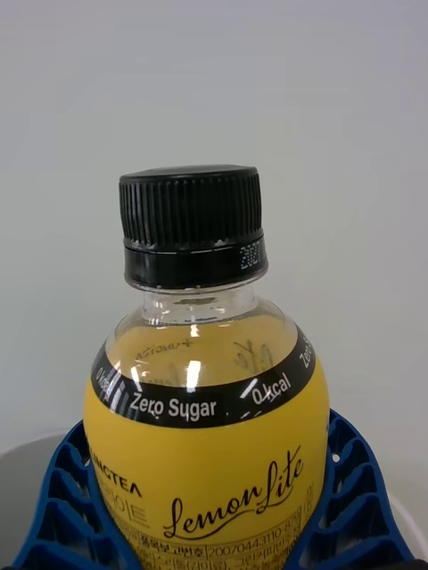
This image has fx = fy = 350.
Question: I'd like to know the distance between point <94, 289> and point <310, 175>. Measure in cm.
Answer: roughly 23cm

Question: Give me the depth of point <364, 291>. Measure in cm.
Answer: roughly 29cm

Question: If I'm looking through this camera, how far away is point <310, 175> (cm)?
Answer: roughly 29cm

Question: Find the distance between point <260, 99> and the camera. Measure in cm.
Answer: roughly 29cm

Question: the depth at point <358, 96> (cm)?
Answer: roughly 27cm

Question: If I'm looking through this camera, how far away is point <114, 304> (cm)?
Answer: roughly 35cm

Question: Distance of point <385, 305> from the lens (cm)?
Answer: roughly 29cm

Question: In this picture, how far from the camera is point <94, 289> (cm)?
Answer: roughly 35cm

